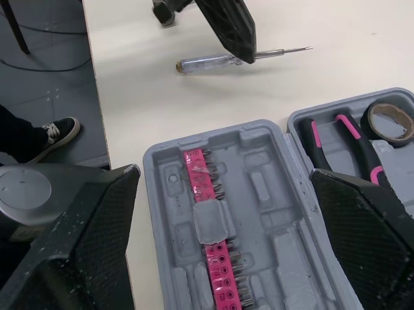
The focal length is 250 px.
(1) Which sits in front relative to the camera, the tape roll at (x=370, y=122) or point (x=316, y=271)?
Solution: Point (x=316, y=271).
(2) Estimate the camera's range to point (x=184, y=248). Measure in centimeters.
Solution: Roughly 19.4 centimeters.
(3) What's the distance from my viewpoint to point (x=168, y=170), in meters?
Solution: Roughly 0.223 meters.
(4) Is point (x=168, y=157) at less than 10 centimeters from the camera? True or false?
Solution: False.
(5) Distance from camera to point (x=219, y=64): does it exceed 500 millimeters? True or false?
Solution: False.
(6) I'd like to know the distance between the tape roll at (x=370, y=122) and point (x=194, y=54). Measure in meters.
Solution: Roughly 0.190 meters.
